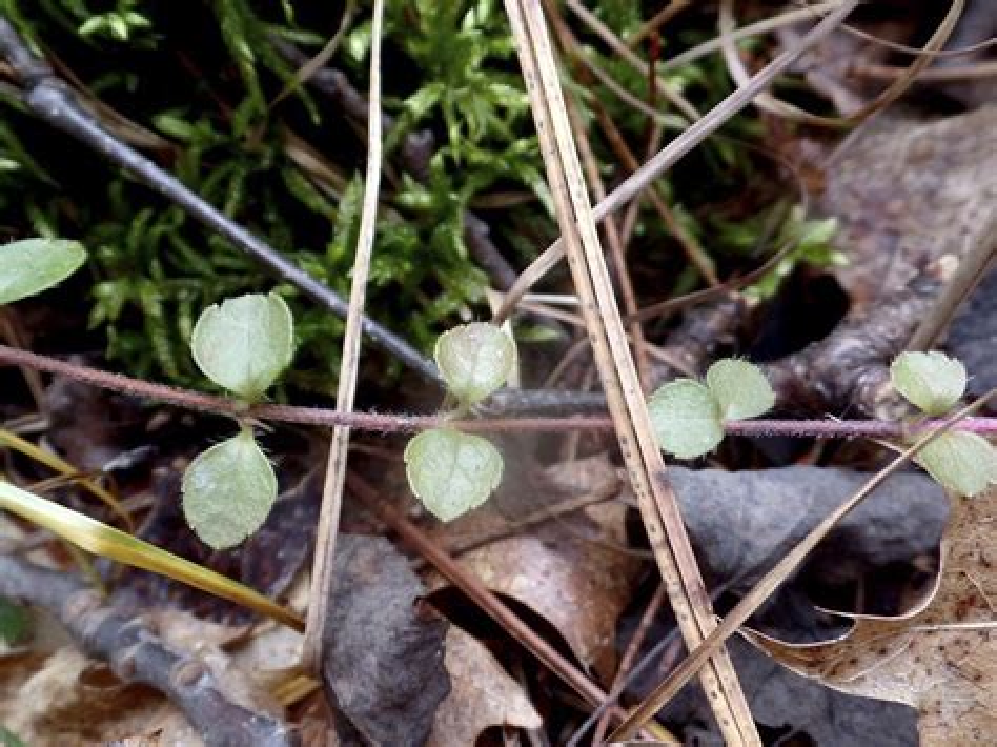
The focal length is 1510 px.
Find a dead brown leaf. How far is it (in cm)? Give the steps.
Position in the image: (566, 562)
Edges: (545, 472), (611, 676)
Size in pixels = √((611 - 545)² + (676 - 472)²) = 214 px
Physical size ≈ 2.1 cm
Distance from the camera = focal length · physical size / size in pixels = 1510 · 2.1 / 214 = 14.8 cm
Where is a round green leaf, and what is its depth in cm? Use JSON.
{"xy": [228, 491], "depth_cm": 12.2}
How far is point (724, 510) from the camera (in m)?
0.139
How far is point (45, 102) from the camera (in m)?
0.142
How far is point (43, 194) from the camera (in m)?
0.153
